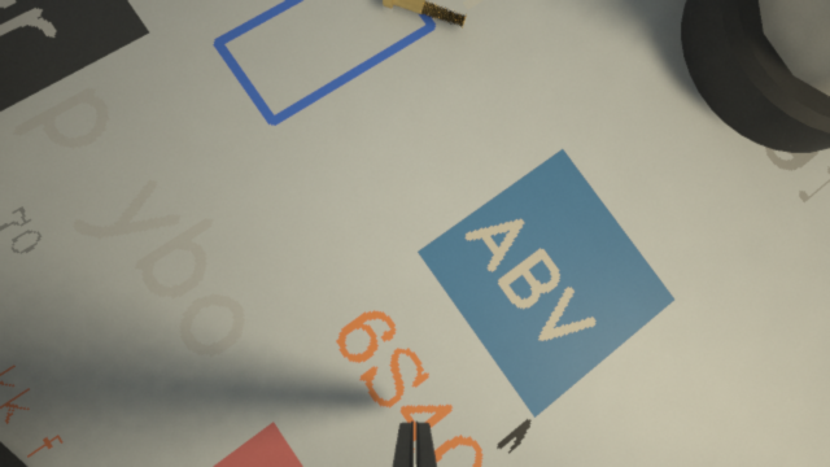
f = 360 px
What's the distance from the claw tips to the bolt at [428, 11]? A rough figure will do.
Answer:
0.14 m
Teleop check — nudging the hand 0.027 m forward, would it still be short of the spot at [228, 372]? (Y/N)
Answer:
N
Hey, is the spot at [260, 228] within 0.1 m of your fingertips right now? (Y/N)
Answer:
Y
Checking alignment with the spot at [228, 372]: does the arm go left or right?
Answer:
Left
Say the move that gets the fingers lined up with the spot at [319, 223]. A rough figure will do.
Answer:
0.03 m to the left, 0.06 m up
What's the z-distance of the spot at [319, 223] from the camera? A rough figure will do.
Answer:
0.12 m
